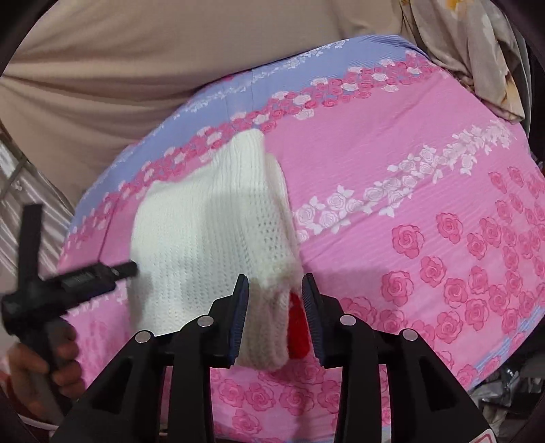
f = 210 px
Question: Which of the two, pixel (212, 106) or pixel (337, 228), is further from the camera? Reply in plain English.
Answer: Pixel (212, 106) is further.

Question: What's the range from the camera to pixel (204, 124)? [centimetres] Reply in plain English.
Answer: Estimated at 44.4 cm.

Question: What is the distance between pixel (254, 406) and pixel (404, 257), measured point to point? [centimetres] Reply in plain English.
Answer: About 21.3 cm, straight-line.

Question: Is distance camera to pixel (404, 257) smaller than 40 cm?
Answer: Yes.

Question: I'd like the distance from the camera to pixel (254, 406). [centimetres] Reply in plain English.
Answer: The depth is 15.7 cm.

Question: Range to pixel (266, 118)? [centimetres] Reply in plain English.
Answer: Roughly 36.2 cm from the viewpoint.

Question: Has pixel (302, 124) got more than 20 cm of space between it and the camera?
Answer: Yes.

